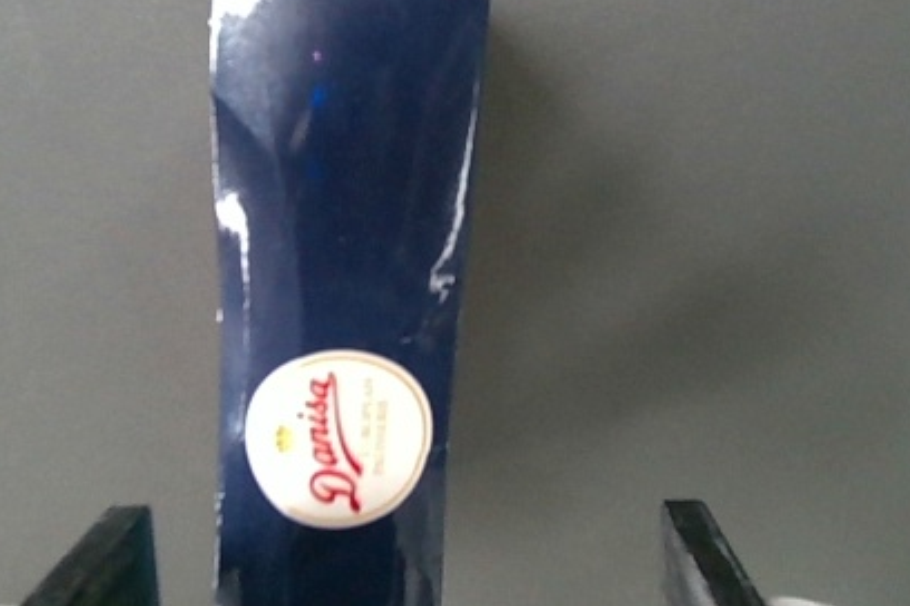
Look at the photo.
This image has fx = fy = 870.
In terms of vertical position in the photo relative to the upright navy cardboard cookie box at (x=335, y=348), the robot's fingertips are further down.
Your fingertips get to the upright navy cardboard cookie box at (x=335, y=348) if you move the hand 0.7 centimeters to the left, 3.9 centimeters up and 2.8 centimeters back.
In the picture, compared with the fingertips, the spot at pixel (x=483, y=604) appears lower.
